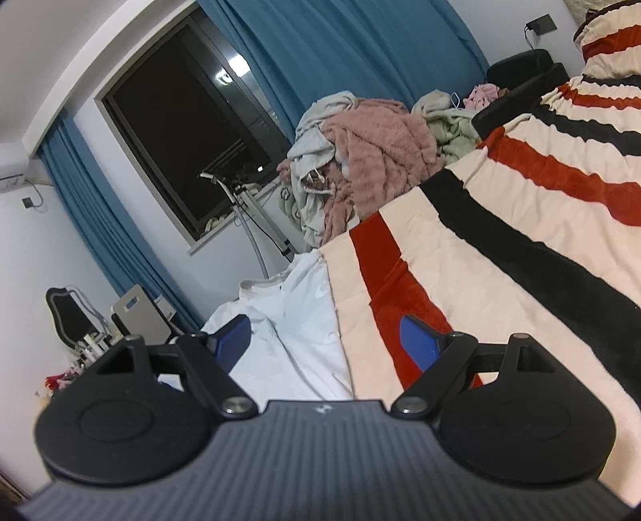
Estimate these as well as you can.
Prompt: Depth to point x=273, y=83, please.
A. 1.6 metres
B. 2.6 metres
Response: A

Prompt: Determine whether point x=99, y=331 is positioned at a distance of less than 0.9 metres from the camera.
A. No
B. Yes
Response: A

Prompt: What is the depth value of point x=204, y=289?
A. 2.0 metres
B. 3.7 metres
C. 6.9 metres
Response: A

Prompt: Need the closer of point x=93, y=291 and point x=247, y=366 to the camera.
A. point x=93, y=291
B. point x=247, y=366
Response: B

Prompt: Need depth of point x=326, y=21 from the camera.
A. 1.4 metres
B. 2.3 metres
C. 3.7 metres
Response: A

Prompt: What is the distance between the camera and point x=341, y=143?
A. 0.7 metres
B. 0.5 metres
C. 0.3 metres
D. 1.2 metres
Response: D

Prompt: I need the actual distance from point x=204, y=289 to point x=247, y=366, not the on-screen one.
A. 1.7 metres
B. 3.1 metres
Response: A

